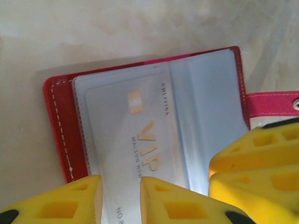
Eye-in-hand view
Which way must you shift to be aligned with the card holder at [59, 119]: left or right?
Left, as far as I can tell.
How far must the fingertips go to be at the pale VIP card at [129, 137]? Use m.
Around 0.028 m to the pale VIP card at [129, 137].
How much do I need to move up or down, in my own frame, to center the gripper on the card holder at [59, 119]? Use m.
Should be 0.023 m up.
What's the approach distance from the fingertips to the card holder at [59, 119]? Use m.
0.016 m.
